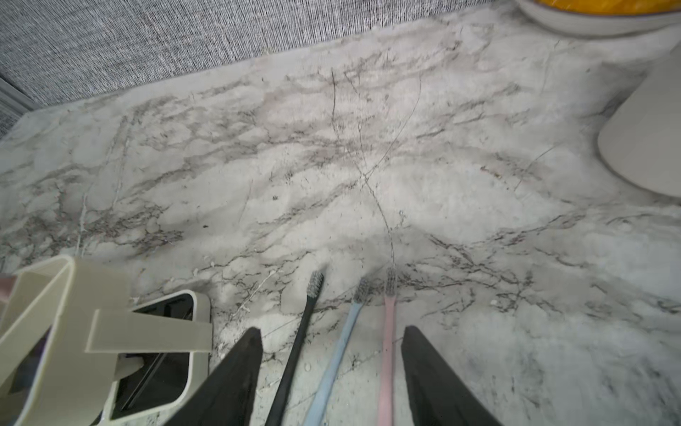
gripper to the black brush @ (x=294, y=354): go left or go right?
left

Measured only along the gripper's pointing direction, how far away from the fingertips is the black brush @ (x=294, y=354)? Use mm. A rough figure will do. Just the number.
56

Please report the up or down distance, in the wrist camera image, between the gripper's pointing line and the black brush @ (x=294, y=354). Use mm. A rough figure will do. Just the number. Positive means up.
-93

